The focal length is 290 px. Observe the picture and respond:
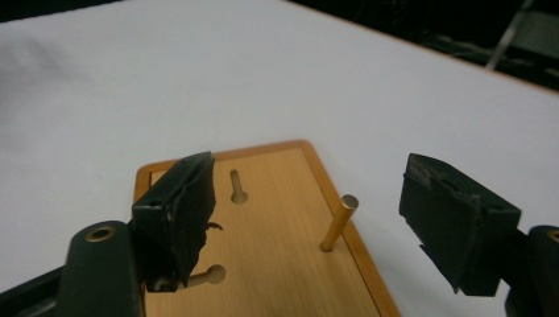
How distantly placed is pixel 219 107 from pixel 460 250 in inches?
9.41

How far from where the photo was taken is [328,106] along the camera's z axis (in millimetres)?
280

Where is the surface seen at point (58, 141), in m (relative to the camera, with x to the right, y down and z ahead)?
(-0.182, -0.013, 0.235)

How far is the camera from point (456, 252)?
7.2 centimetres

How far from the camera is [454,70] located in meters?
0.339

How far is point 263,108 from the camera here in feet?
0.900

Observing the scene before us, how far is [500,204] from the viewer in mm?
66

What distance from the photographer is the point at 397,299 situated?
0.506ft

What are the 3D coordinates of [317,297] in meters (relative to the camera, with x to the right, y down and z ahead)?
(0.018, 0.065, 0.133)

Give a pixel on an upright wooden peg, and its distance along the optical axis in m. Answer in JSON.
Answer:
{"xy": [339, 222], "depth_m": 0.130}

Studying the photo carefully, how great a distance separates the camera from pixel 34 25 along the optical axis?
15.76 inches

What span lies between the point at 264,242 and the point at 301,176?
5.2cm

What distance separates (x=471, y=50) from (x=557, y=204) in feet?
5.577

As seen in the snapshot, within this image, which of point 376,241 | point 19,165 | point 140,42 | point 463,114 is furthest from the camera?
point 140,42

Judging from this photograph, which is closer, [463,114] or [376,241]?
[376,241]

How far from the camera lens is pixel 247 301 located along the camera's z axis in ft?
0.431

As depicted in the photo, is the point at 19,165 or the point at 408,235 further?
the point at 19,165

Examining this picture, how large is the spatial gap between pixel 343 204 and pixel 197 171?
66 mm
